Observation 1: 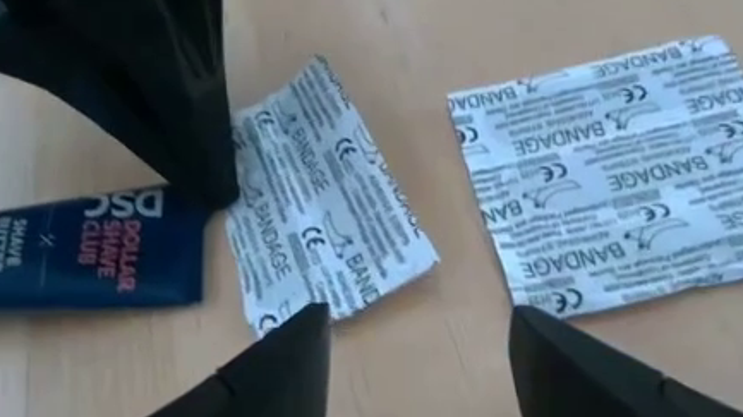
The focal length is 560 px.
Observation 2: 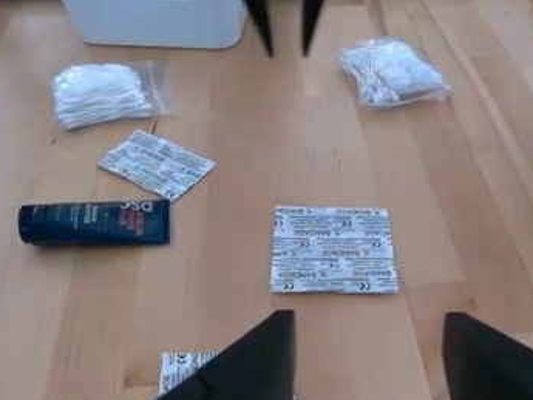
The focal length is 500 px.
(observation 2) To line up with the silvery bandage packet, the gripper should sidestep left.
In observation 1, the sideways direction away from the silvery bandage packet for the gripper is left.
